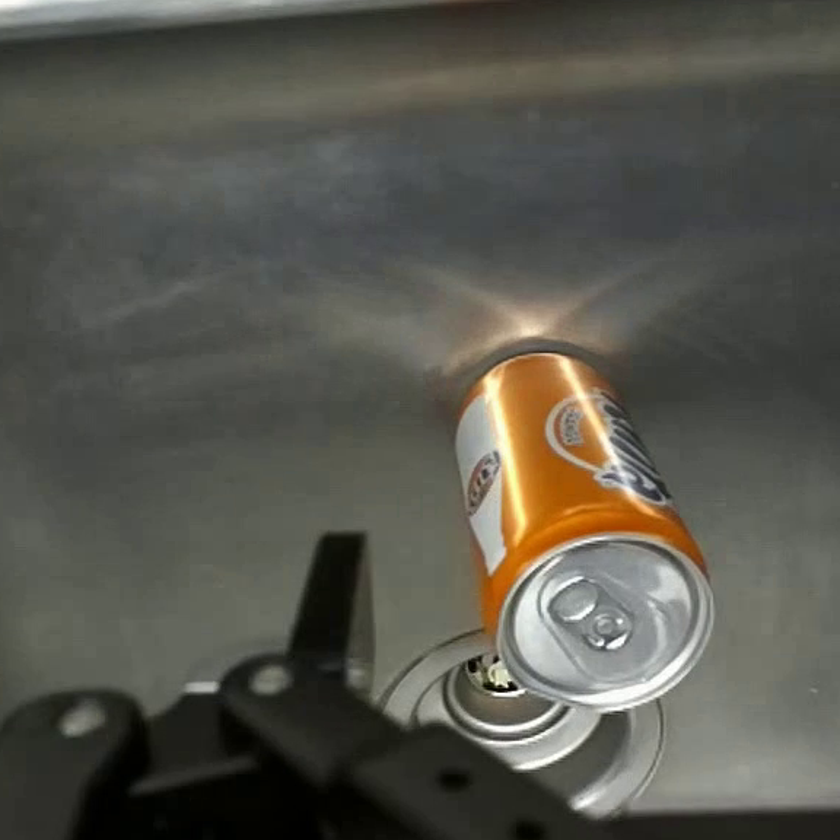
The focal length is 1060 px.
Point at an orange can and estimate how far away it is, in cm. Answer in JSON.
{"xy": [598, 592], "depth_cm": 25.7}
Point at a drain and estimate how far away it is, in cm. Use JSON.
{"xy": [585, 748], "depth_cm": 43.8}
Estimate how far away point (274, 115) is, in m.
0.299
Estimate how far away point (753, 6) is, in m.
0.291
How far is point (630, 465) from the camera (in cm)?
27.8
